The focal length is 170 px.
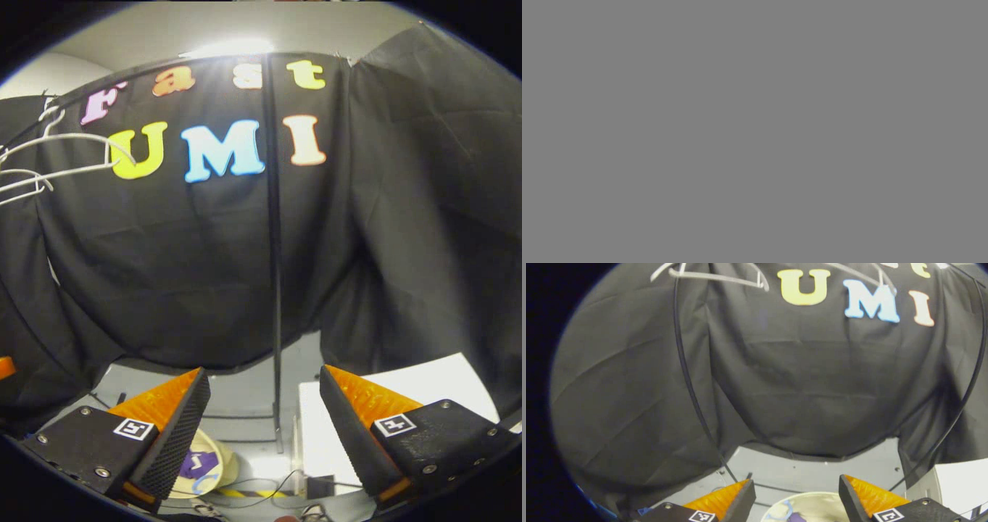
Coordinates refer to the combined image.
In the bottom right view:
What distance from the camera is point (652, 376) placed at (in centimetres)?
75.7

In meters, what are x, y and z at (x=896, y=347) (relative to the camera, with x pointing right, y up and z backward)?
(0.790, 0.323, -0.682)

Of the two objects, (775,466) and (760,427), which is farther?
(760,427)

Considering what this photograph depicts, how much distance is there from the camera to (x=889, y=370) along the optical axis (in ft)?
2.429

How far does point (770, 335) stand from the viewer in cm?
92.3

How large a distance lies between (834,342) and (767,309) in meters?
0.452

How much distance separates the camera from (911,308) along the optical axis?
1.805 ft

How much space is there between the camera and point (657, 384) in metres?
0.784

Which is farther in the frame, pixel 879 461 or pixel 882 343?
pixel 879 461

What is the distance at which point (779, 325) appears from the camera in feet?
2.932

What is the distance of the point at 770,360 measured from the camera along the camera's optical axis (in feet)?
3.162

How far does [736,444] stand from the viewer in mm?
1126

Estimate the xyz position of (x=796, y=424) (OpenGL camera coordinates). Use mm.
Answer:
(249, -228, -1007)

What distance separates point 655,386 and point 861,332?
117.7 centimetres

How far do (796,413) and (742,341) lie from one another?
0.605m

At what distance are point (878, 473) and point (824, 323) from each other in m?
1.118
